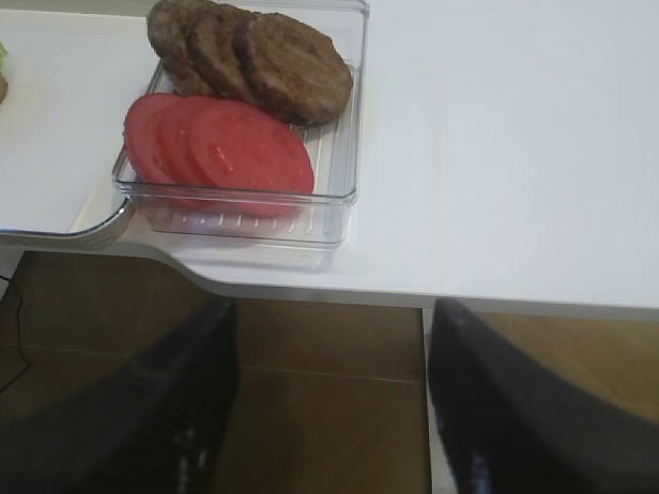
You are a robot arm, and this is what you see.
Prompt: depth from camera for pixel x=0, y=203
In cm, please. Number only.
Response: 33.1

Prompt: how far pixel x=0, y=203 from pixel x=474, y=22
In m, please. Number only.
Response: 0.394

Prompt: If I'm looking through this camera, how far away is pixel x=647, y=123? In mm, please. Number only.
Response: 387

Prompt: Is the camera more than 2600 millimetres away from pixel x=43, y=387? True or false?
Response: False.

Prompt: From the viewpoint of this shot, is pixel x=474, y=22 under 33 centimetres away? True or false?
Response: False.

